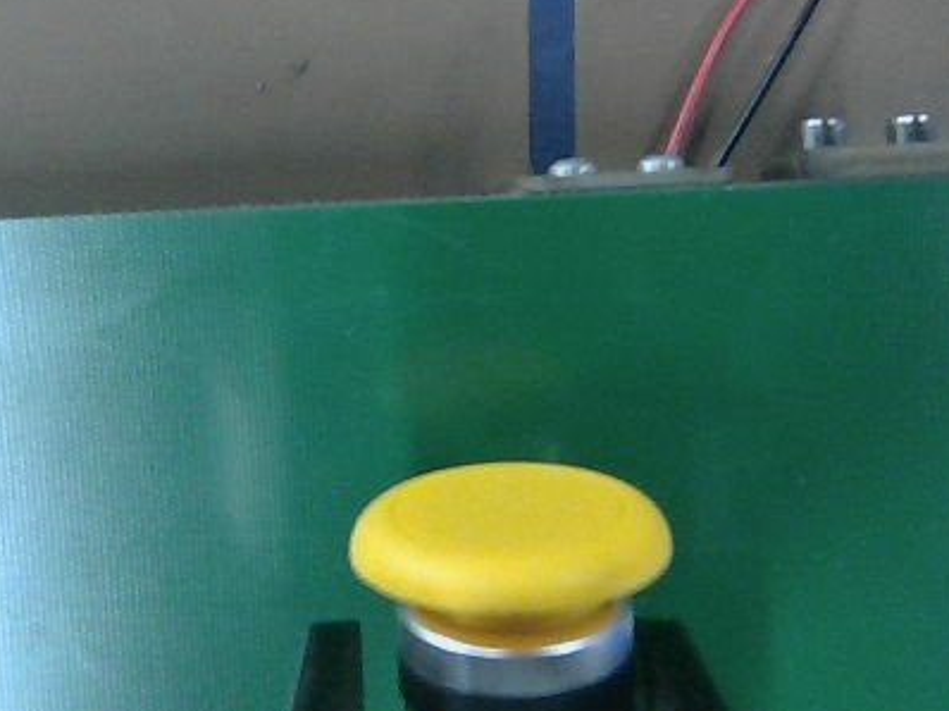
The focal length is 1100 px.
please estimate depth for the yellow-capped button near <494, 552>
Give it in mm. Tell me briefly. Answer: The yellow-capped button near <494, 552> sits 138 millimeters from the camera.
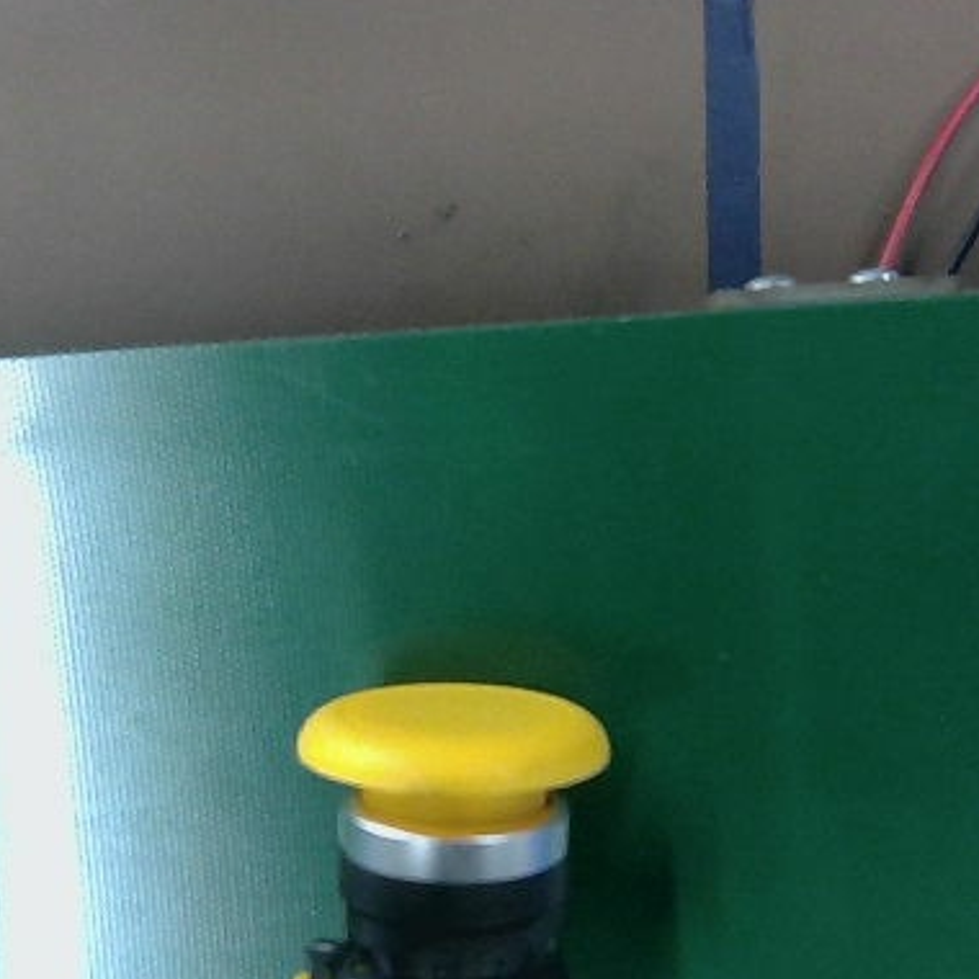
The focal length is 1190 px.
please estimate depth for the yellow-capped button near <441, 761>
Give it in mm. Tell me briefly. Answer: The yellow-capped button near <441, 761> sits 151 millimeters from the camera.
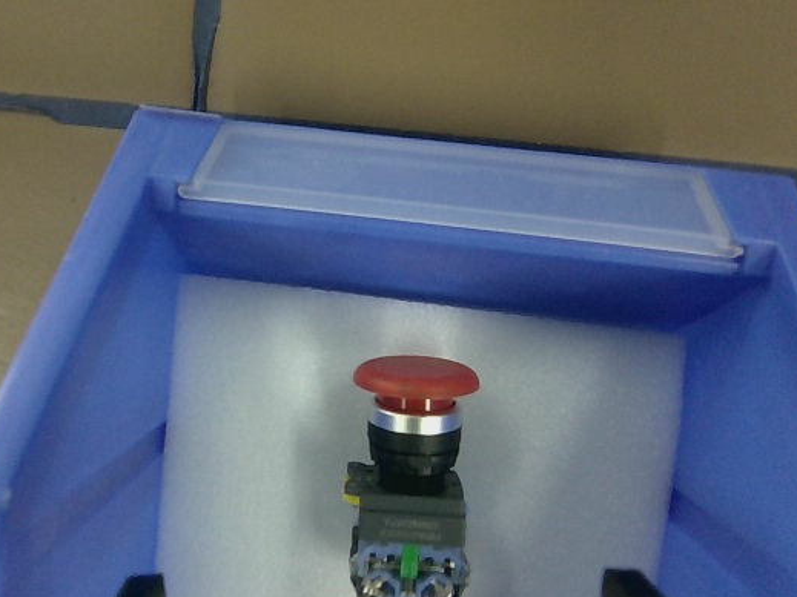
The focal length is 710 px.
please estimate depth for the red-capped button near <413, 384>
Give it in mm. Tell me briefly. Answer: The red-capped button near <413, 384> sits 210 millimeters from the camera.
